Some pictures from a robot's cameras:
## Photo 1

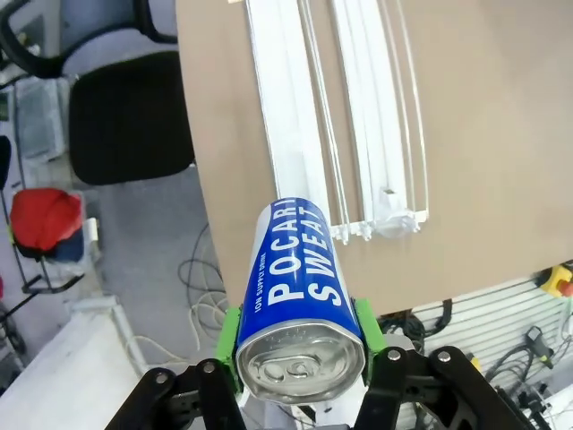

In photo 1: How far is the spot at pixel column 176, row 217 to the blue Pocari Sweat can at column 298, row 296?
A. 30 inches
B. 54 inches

B

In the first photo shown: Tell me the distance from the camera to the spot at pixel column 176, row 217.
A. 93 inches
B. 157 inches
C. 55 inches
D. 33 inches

C

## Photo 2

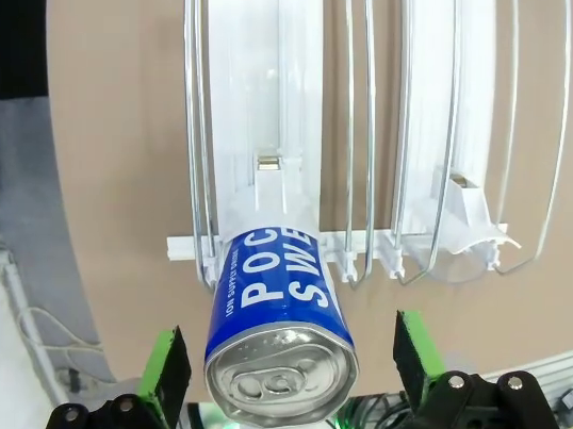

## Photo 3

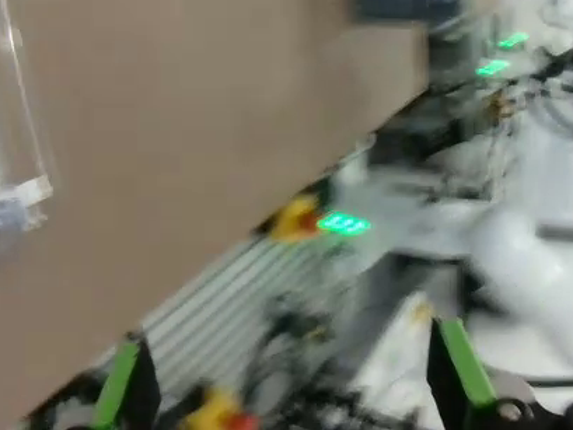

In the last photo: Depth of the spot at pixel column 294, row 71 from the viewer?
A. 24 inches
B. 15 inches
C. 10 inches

A

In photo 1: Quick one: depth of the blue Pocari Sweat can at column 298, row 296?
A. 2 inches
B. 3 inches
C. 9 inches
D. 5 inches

D

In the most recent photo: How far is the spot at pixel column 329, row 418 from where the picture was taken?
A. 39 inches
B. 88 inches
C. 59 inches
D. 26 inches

A

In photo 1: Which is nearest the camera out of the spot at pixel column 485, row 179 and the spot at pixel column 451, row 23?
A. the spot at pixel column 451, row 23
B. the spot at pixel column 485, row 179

A

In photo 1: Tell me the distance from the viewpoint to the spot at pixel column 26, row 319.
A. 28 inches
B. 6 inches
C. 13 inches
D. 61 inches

D

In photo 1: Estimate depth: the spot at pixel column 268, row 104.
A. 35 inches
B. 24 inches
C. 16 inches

C

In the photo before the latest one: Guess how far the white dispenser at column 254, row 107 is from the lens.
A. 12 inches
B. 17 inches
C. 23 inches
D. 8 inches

D

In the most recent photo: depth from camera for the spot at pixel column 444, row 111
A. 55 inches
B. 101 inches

B

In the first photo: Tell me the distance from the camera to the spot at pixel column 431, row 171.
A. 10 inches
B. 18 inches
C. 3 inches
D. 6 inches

B

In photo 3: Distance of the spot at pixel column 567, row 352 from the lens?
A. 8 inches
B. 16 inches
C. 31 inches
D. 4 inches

C

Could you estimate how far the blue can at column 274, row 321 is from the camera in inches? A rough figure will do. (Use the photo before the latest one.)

4 inches

